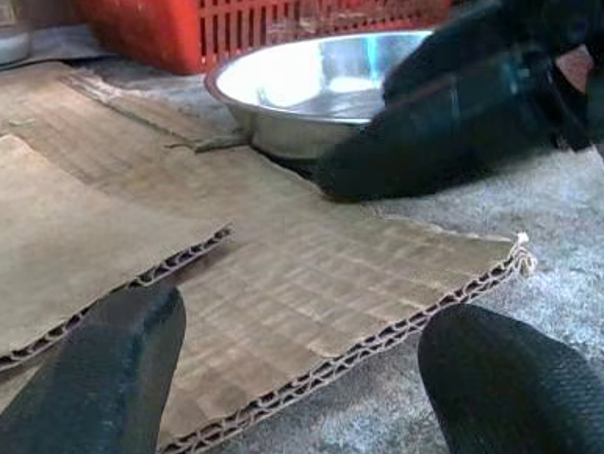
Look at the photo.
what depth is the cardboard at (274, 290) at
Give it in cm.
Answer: ~15.7 cm
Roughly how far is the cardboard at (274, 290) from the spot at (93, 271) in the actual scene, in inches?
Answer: ~1.9 in
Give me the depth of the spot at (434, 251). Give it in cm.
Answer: ~16.0 cm
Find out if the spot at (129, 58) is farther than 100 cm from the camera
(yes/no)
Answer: no
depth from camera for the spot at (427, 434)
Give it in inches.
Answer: ~4.7 in
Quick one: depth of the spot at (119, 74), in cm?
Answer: ~44.1 cm
